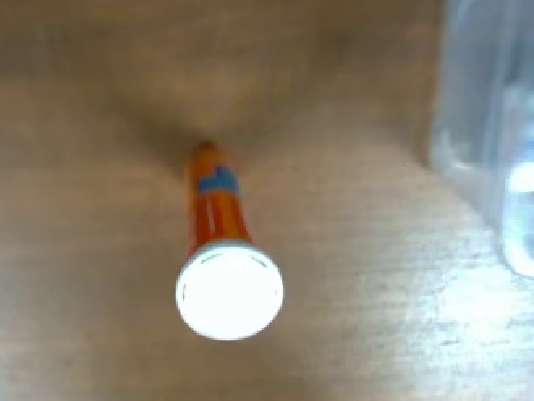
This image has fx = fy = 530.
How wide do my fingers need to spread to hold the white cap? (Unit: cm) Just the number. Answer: 3.4
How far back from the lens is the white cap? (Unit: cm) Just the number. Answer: 17.1
